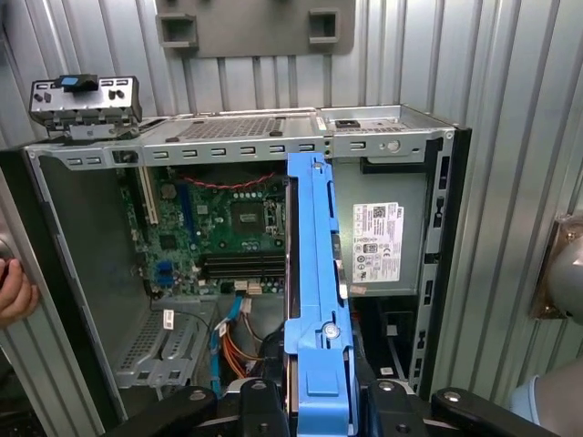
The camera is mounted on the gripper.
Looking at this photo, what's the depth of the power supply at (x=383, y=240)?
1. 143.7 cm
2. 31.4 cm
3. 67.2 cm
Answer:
2.
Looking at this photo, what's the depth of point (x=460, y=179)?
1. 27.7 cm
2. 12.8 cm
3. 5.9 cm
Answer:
1.
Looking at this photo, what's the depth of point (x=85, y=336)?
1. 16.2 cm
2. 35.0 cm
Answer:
2.
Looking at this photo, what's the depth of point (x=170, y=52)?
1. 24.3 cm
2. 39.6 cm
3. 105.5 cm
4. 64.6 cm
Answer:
2.
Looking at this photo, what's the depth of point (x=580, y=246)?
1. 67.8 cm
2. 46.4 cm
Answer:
2.
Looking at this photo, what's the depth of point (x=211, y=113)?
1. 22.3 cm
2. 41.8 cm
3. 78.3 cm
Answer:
2.
